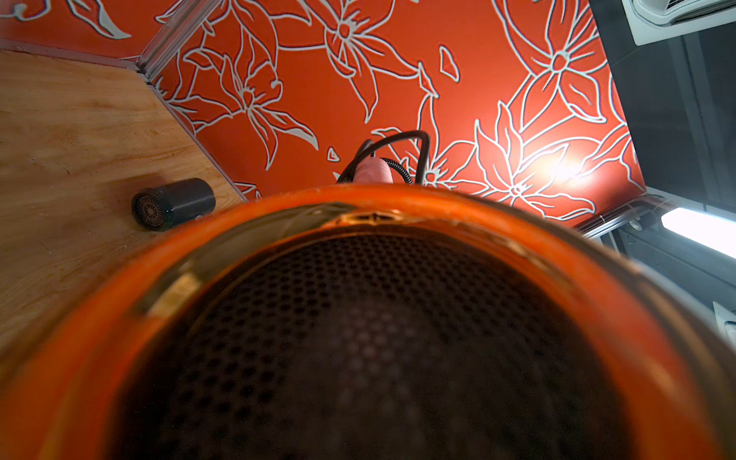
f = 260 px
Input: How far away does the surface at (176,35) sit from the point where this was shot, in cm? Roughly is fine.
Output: 63 cm
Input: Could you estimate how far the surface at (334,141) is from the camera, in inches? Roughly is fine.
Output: 28 in
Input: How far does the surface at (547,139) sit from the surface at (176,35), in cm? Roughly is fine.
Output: 97 cm
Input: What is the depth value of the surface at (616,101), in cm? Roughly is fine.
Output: 64 cm
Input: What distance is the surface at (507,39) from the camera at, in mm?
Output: 608 mm
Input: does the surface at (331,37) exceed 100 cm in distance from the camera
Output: no
